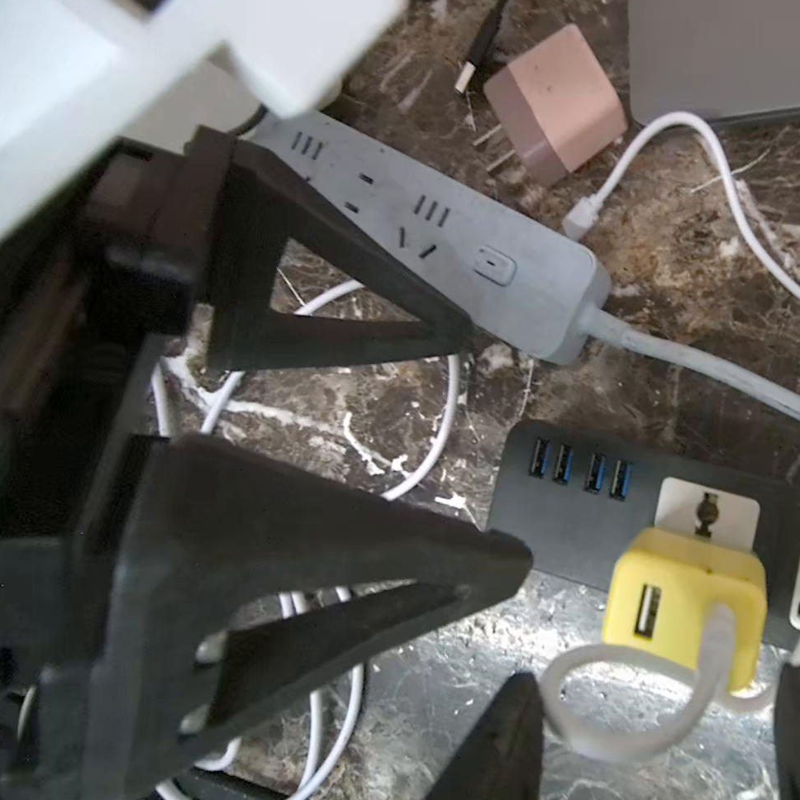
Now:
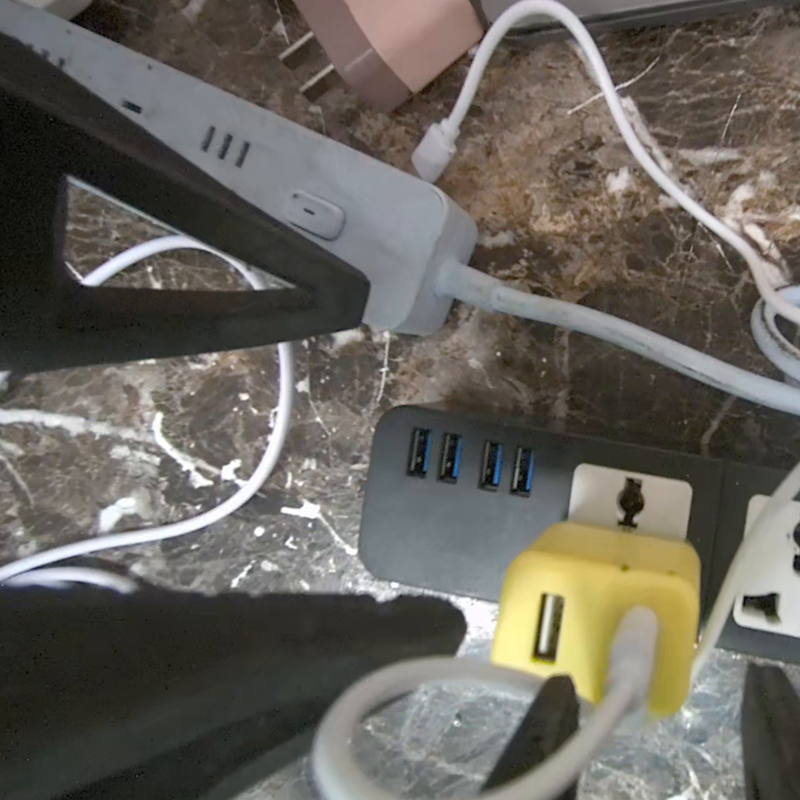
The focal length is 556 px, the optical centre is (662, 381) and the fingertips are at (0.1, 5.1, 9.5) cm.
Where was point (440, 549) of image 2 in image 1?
[551, 539]
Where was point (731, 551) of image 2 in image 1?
[794, 565]
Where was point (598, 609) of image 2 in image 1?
[690, 602]
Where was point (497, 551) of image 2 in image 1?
[597, 546]
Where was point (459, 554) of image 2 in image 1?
[565, 545]
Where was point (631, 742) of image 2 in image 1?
[712, 734]
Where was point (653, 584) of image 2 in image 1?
[732, 587]
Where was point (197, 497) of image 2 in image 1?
[371, 483]
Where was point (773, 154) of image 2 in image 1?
out of view
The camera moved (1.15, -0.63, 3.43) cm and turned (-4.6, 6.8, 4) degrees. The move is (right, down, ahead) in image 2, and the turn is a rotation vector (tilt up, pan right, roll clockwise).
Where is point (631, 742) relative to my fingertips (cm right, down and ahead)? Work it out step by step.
In image 1: (712, 734)
Lens distortion: small
Without the rotation = (712, 734) rotated by (4.6, -6.8, -4) degrees = (667, 671)
Disparity in y = 671 - 742 = -71 px
Pixels from centre = 671 - 381 = 290 px
Depth = (focal length * move down - pixels from centre * move ahead) / disparity = (556 * (-0.63) - 290 * 3.43) / (-71) = (-350.28 - 994.7) / (-71) = -1344.98 / (-71) = 18.9 cm
Right of the camera: about -1.0 cm
Down from the camera: about 11.5 cm
From the fingertips = (right, down, depth) - fingertips = (-1.0, 11.5, 18.9) - (0.1, 5.1, 9.5) = (-1.1, 6.4, 9.4) cm
Between the fingers? no
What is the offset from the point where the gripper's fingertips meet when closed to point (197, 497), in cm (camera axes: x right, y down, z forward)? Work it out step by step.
In image 1: (371, 483)
Lens distortion: small
Without the rotation = (371, 483) rotated by (4.6, -6.8, -4) degrees = (293, 467)
Disparity in x = 293 - 197 = 96 px
Pixels from centre = 293 - 662 = -369 px
Depth = (focal length * move right - pixels from centre * move ahead) / disparity = (556 * 1.15 - (-369) * 3.43) / 96 = (639.4 - (-1265.67)) / 96 = 1905.07 / 96 = 19.8 cm
Right of the camera: about -16.6 cm
Down from the camera: about 3.9 cm
From the fingertips = (right, down, depth) - fingertips = (-16.6, 3.9, 19.8) - (0.1, 5.1, 9.5) = (-16.7, -1.2, 10.3) cm
Between the fingers? no
